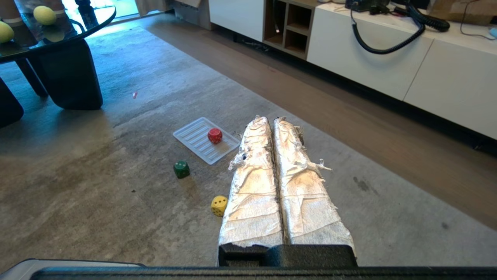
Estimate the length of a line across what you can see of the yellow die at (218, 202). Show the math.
Actual span ≈ 6.5 cm
Opposite edges: (215, 214), (221, 195)
Span in pixels = √((221 - 215)² + (214 - 195)²) = 20 px
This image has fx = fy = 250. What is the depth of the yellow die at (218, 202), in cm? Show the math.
Distance = focal length · actual span / span in pixels = 250 · 6.5 / 20 = 81.2 cm
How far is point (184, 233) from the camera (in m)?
0.798
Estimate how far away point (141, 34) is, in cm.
205.0
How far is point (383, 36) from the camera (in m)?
1.132
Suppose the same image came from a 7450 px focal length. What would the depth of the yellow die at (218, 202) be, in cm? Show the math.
Distance = focal length · actual span / span in pixels = 7450 · 6.5 / 20 = 2421.2 cm
